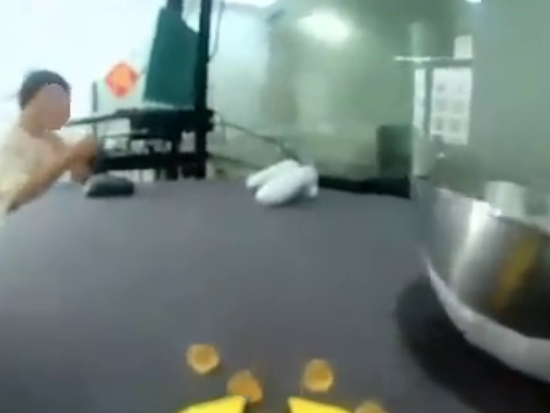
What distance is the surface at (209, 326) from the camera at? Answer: 188 millimetres
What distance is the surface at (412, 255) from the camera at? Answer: 319 millimetres
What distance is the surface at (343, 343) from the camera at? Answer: 176 millimetres
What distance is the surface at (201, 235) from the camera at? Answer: 360 millimetres
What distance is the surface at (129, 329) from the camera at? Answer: 176 millimetres
